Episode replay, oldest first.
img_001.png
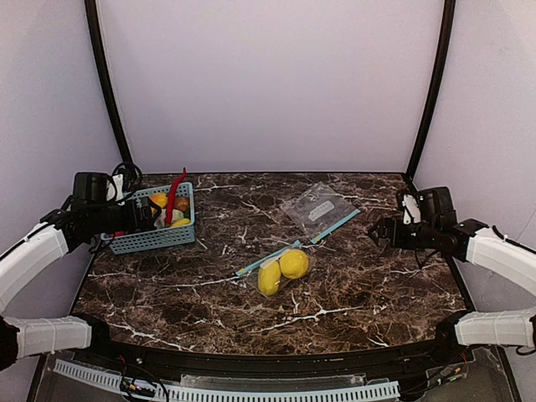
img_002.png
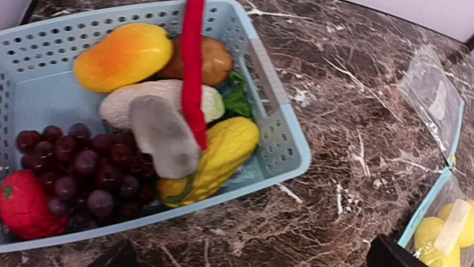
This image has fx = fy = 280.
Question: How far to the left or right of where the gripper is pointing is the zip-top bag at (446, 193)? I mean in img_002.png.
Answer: 0.312 m right

